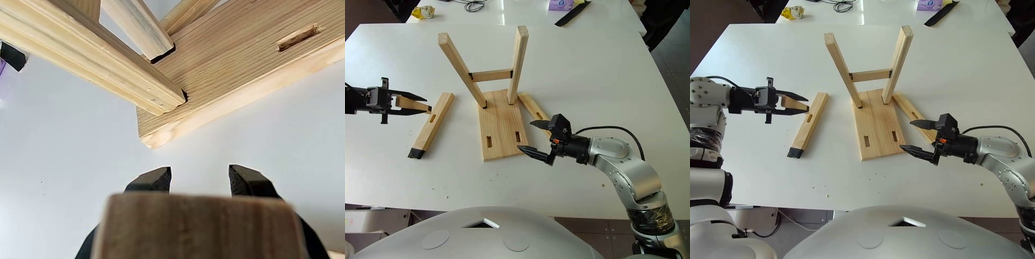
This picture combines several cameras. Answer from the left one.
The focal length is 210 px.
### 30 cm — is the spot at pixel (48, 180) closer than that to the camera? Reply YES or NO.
NO

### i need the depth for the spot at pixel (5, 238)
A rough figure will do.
36 cm

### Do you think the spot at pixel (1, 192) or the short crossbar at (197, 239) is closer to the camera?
the short crossbar at (197, 239)

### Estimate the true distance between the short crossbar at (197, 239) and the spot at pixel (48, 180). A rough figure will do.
38 cm

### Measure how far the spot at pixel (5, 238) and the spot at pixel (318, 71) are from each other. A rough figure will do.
50 cm

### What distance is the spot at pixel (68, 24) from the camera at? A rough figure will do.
14 cm

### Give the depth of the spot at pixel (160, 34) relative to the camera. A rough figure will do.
28 cm

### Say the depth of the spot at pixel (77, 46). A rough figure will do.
15 cm

